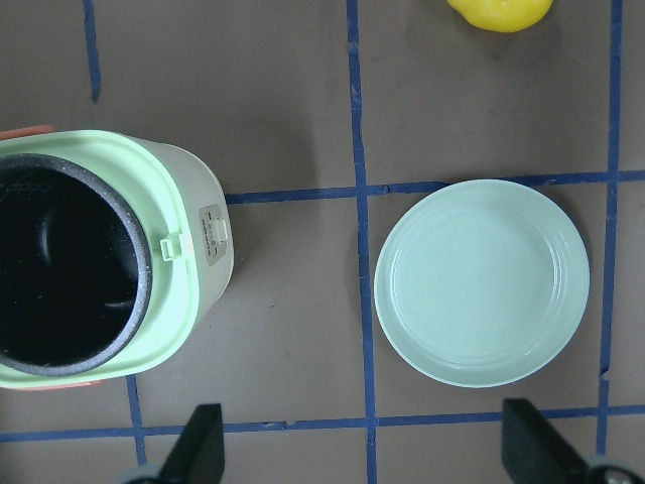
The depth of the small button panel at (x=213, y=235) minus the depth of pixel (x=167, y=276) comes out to 60 mm.
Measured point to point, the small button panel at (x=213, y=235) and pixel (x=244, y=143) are 124 mm apart.
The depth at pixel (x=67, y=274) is 402 mm.
